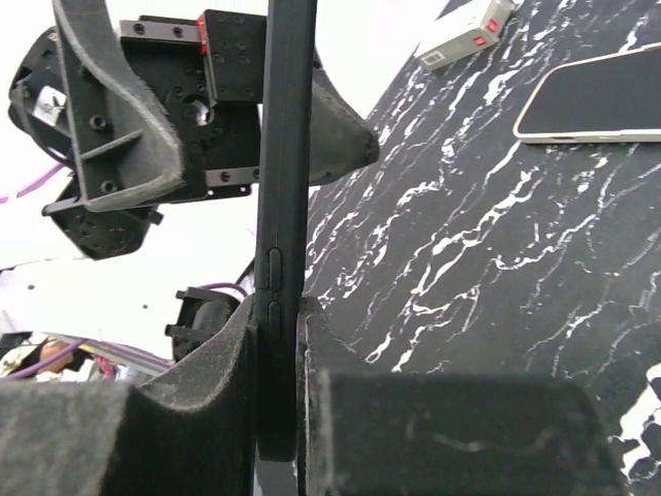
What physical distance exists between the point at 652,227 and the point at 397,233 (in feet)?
0.817

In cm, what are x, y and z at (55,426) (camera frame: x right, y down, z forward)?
(-2.0, 1.3, 3.0)

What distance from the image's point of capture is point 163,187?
0.527 feet

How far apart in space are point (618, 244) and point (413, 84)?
1.392ft

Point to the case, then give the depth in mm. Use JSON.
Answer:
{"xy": [284, 155], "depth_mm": 109}

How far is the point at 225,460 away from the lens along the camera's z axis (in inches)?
2.72

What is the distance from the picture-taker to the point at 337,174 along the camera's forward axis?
21.7 cm

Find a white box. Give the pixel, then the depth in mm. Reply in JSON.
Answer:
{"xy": [464, 31], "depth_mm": 534}

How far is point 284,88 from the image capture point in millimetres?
107

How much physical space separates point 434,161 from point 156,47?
1.148 feet

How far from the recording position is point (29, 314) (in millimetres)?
439

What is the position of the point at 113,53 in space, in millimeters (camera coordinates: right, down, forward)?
(-92, -82, 183)

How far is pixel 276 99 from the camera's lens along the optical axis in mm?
107

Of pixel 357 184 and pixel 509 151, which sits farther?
pixel 357 184

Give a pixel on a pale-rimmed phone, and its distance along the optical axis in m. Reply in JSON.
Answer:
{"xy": [630, 89], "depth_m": 0.338}

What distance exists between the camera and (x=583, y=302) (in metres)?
0.297

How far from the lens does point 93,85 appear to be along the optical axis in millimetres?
194

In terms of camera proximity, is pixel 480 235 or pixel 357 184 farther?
pixel 357 184

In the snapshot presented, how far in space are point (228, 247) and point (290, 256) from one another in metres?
0.679

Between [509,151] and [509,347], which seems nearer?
[509,347]
